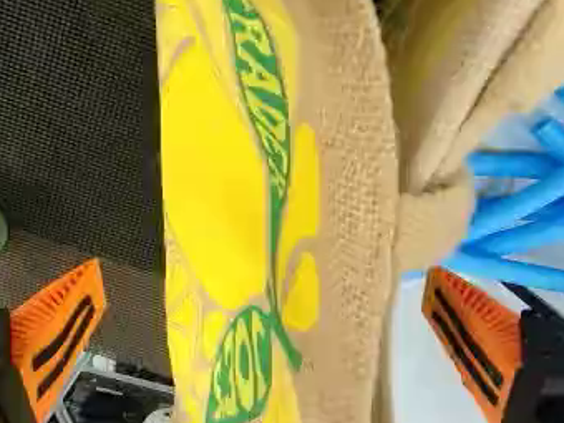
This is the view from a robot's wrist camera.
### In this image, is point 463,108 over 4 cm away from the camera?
Yes

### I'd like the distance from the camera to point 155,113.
35.6 cm

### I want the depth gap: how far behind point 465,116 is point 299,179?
3.6 cm

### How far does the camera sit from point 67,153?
36.9 cm

